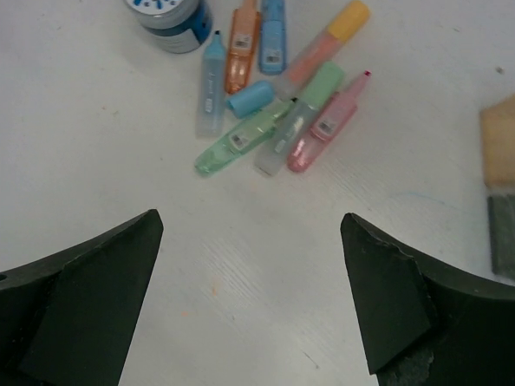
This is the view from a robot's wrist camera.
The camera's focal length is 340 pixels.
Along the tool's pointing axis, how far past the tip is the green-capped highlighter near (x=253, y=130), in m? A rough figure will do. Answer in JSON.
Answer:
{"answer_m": 0.16}
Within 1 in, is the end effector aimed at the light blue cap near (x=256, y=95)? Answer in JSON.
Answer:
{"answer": false}
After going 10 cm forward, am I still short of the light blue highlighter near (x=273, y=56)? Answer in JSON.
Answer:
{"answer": true}
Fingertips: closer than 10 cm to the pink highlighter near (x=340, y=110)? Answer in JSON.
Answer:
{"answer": false}
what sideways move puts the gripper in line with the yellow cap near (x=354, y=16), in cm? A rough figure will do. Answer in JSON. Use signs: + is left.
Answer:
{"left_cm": -9}
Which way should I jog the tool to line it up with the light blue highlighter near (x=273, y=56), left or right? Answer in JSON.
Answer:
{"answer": "right"}
